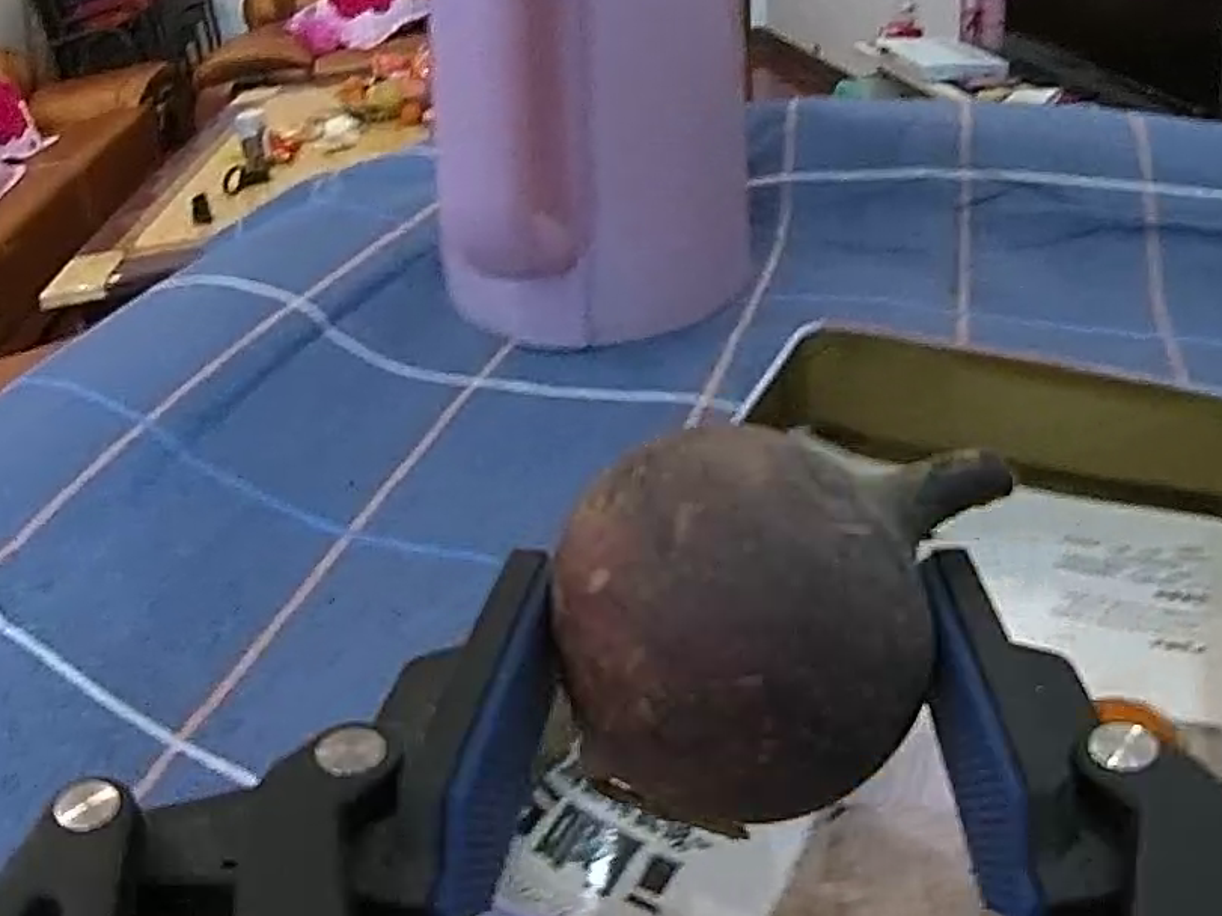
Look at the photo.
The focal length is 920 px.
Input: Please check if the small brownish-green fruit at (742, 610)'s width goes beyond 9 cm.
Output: No
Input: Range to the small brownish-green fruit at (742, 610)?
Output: Approx. 0.089 m
